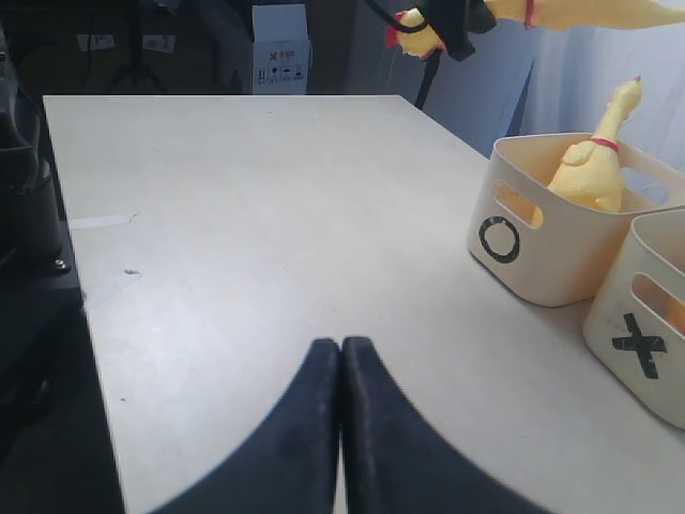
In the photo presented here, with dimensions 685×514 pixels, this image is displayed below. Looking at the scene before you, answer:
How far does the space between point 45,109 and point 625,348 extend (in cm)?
84.6

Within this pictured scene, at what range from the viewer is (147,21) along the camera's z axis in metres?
1.813

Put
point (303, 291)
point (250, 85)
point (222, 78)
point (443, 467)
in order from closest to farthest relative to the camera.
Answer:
point (443, 467) → point (303, 291) → point (250, 85) → point (222, 78)

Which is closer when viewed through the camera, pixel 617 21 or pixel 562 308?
pixel 617 21

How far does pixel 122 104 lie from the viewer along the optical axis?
88.1cm

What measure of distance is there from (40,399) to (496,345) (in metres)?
0.422

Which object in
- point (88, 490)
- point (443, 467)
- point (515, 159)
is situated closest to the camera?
point (443, 467)

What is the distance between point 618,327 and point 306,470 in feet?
1.809

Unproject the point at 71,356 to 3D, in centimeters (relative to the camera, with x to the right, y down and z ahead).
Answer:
(-23.3, 10.5, 45.9)

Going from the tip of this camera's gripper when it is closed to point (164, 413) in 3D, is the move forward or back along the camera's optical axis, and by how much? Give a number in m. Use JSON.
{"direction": "forward", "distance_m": 0.302}

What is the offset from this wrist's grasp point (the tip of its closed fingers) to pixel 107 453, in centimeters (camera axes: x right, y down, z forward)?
(-17.1, 12.9, 27.2)

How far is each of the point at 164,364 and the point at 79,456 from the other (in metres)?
0.096

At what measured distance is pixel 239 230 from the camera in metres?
0.643

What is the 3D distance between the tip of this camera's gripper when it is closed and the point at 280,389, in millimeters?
359

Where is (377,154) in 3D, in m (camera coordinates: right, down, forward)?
(0.061, -0.135, 0.895)

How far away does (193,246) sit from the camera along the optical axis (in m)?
0.602

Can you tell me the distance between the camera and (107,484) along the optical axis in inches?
14.69

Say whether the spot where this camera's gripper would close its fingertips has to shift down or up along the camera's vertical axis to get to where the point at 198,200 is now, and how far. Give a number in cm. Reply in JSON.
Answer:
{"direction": "up", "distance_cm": 7.5}

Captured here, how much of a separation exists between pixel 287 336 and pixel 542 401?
250mm

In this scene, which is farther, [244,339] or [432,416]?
[244,339]

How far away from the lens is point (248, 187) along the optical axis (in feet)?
2.400

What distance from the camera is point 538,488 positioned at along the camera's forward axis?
0.426m

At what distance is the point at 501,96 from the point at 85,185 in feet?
3.453

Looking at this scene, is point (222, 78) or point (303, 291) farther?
point (222, 78)

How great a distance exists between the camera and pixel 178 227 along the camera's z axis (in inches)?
24.71

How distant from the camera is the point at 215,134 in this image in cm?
85.1

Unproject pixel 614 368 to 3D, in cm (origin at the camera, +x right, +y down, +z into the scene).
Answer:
(28.1, 13.8, 54.7)
